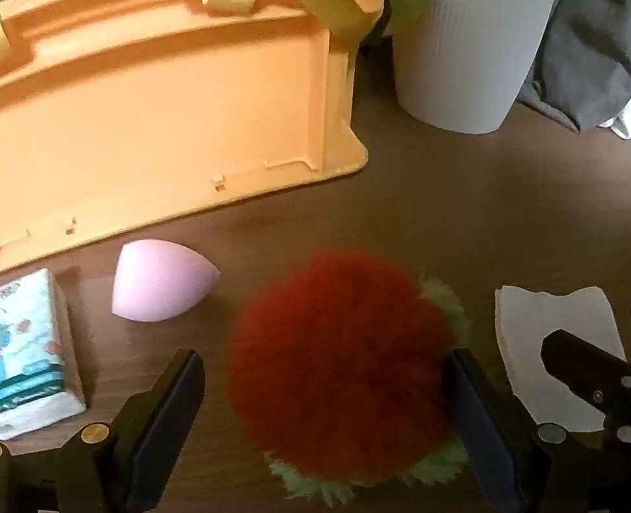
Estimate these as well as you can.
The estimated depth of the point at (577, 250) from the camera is 22.0 cm.
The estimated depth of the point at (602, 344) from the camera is 16.2 cm.
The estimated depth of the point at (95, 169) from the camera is 18.6 cm.
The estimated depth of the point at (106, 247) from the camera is 20.6 cm.
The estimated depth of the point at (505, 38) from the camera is 23.8 cm.
